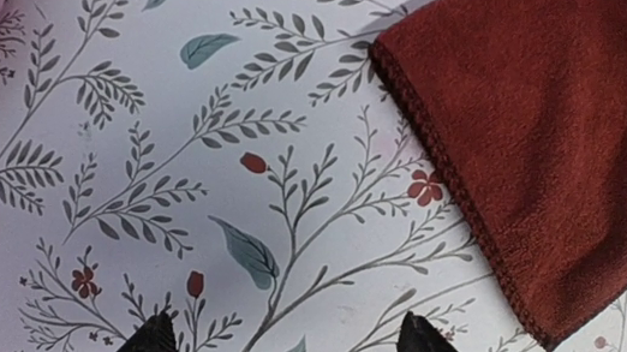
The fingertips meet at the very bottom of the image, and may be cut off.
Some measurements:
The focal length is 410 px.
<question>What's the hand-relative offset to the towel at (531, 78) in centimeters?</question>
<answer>9.4 right, 4.6 up, 7.1 forward</answer>
